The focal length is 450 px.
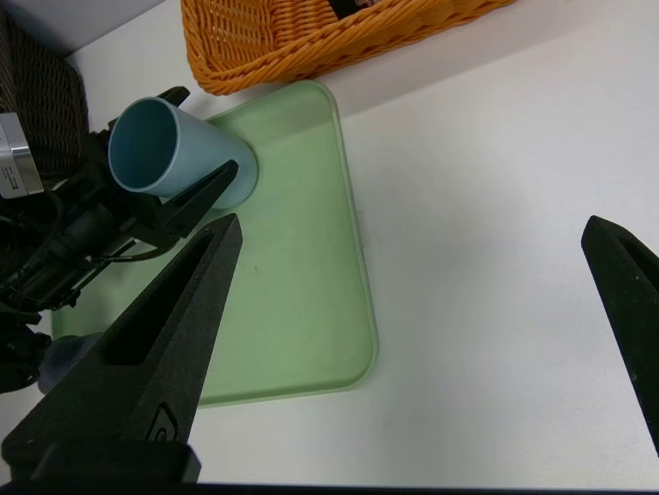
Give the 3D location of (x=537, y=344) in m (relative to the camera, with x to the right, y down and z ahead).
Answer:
(0.145, 0.068, 0.298)

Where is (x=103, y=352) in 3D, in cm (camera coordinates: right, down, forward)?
(-3.8, 1.8, 7.9)

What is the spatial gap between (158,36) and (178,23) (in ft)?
0.098

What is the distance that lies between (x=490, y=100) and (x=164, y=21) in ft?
1.243

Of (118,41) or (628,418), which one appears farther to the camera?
(118,41)

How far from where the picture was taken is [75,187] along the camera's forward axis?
14.10 inches

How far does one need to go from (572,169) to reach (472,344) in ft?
0.474

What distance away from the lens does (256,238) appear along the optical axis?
0.418m

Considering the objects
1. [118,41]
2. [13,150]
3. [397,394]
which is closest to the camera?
[13,150]

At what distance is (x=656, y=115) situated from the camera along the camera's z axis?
279mm

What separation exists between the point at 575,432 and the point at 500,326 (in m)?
0.084

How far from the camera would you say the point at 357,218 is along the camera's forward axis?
1.229 feet

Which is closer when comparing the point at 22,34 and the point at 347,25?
the point at 347,25

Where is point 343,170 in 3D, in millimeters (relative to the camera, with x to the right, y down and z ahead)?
(13, -65, 380)

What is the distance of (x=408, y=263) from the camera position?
350 mm

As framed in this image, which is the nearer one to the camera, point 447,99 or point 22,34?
point 447,99

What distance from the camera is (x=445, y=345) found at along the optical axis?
1.076ft

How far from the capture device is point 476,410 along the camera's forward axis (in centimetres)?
31.2

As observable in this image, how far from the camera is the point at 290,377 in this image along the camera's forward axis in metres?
0.385

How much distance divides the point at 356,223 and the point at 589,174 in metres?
0.178

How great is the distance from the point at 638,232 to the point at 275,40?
1.113ft

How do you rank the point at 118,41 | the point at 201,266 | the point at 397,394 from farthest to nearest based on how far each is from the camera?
1. the point at 118,41
2. the point at 397,394
3. the point at 201,266

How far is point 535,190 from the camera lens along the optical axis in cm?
31.0
